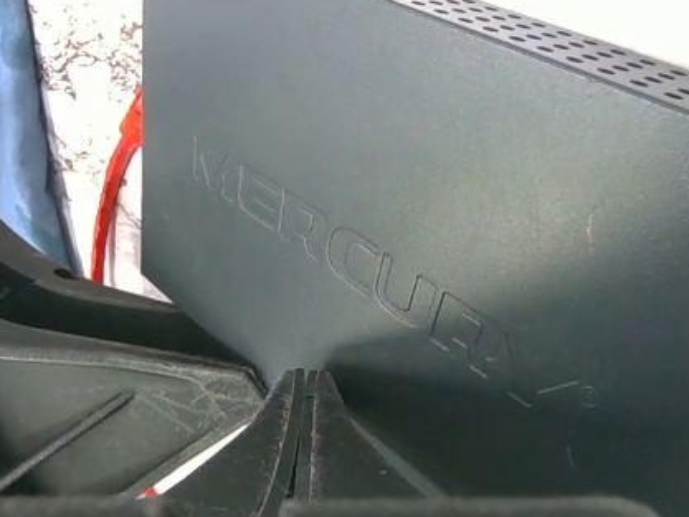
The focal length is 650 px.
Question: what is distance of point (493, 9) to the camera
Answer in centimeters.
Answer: It's roughly 12.0 centimeters from the lens.

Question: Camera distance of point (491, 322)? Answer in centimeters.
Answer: 11.2 centimeters, roughly.

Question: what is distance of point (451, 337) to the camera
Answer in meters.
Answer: Around 0.119 meters.

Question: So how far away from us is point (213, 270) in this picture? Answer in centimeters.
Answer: Close to 17.0 centimeters.

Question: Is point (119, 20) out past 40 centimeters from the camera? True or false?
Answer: false

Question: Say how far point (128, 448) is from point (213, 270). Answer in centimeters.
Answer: Close to 5.2 centimeters.

